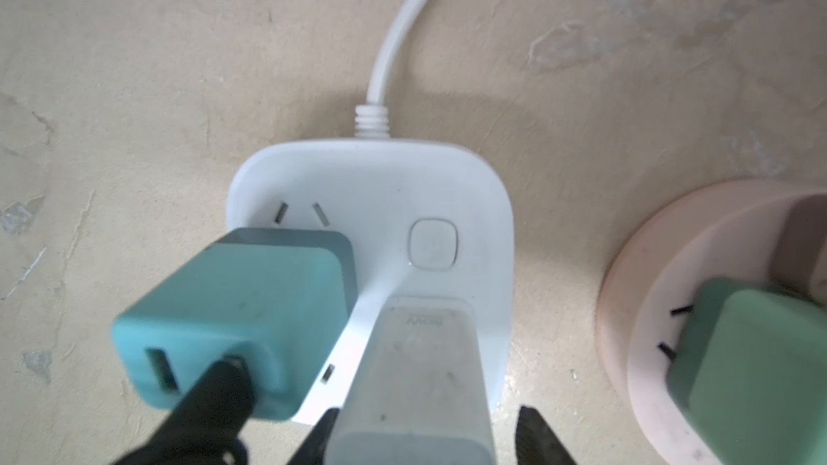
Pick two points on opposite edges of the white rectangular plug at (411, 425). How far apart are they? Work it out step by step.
Actual size ≈ 2.8 cm
Edges: (334, 425), (491, 425)
Size in the image = 491 − 334 = 157 px
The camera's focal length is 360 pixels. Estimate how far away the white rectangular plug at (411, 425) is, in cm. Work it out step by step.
Depth = focal length × actual size ÷ size in the image = 360 × 2.8 ÷ 157 = 6.4 cm
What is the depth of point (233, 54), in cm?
13.9
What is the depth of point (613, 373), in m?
0.13
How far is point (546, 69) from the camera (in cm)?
12.9
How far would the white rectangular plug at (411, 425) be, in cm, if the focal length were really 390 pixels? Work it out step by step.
Depth = focal length × actual size ÷ size in the image = 390 × 2.8 ÷ 157 = 7.0 cm
